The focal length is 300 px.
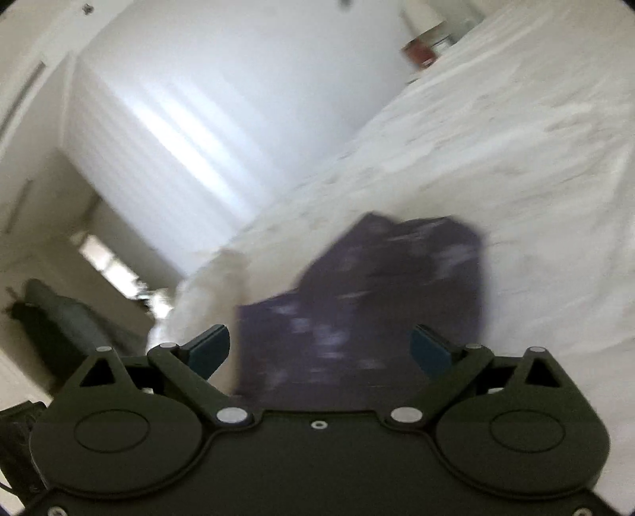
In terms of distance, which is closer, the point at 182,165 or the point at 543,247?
the point at 543,247

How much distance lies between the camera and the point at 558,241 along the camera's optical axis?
0.18 metres

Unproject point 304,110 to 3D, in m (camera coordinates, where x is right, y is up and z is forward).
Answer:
(-0.101, 0.785, 1.351)

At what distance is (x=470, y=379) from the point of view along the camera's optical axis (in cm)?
6.9

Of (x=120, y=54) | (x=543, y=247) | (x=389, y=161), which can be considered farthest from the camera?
(x=120, y=54)

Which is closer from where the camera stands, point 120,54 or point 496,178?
point 496,178

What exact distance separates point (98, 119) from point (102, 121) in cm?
4.6

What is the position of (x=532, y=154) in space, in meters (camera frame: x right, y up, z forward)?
(0.243, 0.131, 0.266)

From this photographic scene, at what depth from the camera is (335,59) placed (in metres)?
1.26

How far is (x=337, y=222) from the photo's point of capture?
1.668 feet

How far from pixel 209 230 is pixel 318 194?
3.605 feet

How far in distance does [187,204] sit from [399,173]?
134.3 centimetres

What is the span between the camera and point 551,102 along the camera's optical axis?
0.959ft

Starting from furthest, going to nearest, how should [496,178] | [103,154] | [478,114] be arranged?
[103,154] → [478,114] → [496,178]

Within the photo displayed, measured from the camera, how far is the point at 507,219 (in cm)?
24.0

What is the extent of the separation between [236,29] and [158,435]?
1.62 m

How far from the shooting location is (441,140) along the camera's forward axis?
1.478 ft

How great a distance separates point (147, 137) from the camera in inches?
48.26

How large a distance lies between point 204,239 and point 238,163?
498 mm

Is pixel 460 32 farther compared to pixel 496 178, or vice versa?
pixel 460 32

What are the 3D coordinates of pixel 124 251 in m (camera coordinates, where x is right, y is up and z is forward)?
(-2.209, 0.167, 2.741)

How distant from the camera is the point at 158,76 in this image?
42.19 inches

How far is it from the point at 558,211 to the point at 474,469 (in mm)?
250
